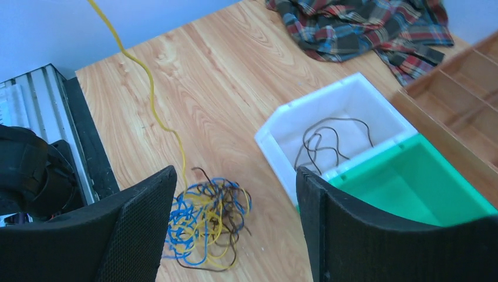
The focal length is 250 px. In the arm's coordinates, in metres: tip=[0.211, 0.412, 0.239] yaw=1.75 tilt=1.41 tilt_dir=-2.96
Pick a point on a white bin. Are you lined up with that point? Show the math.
White bin: pixel (350, 99)
Spot straight below the gripper: (247, 239)
Gap right in the picture ≈ 0.167 m
Gap up in the picture ≈ 0.206 m
Picture right, in the arm's axes = (cos(yaw), sin(yaw)) = (cos(1.75), sin(1.75)) = (-0.178, 0.984)
Picture up, in the arm's axes = (-sin(yaw), cos(yaw)) = (-0.984, -0.178)
Move = gap right · picture right + gap up · picture up = 0.167 · (-0.178, 0.984) + 0.206 · (-0.984, -0.178) = (-0.232, 0.128) m
Goal = tip + move = (0.211, 0.412) + (-0.232, 0.128) = (-0.021, 0.540) m
Distance to move = √((-0.232)² + 0.128²) = 0.265 m
Lined up (within 0.02 m)? 0.265 ≥ 0.02, so no
